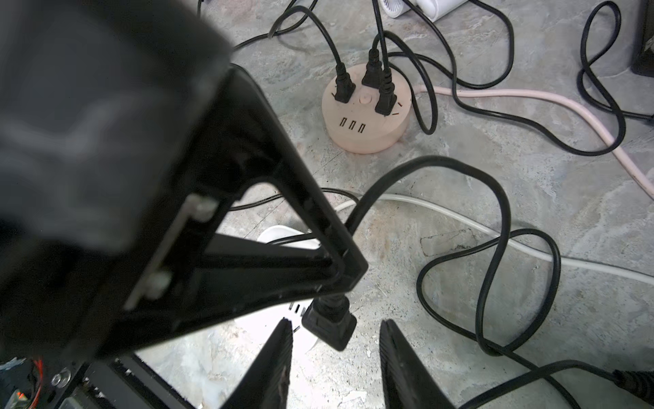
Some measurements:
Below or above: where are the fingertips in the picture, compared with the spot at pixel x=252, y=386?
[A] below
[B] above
[B] above

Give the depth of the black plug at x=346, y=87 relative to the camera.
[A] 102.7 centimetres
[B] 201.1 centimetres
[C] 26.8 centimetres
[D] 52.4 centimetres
[C] 26.8 centimetres

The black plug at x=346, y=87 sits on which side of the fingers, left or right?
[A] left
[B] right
[B] right

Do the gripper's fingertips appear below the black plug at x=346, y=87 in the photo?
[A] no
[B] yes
[B] yes

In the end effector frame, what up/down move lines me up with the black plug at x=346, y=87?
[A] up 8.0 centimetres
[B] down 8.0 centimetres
[A] up 8.0 centimetres

